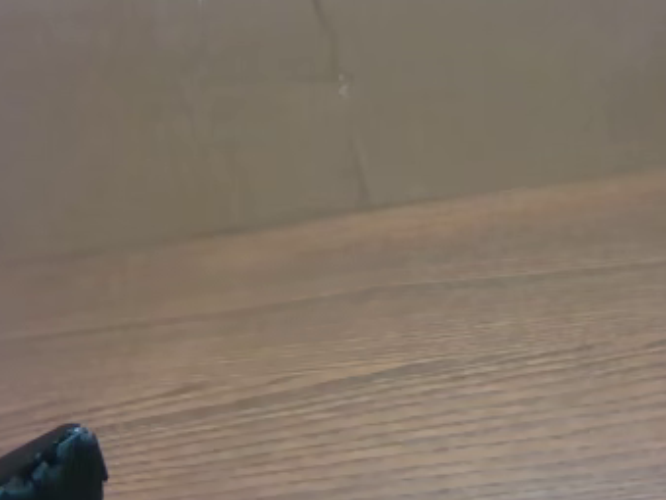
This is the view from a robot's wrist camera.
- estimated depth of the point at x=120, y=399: 0.462 m
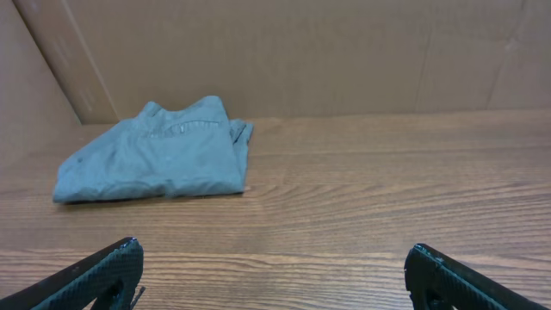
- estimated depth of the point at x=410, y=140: 0.487 m
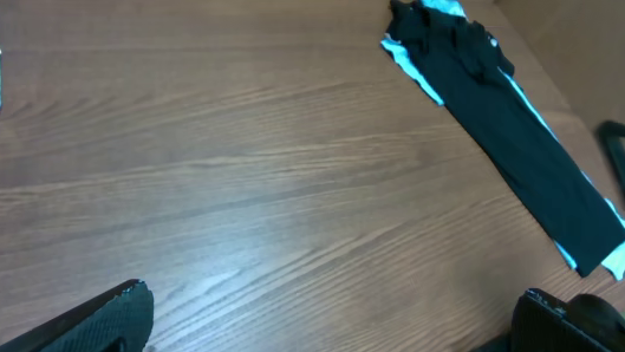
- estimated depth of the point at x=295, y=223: 0.547 m
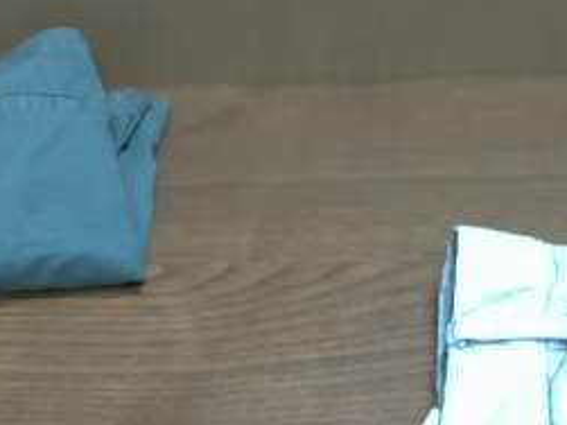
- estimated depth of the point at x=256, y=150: 0.513 m
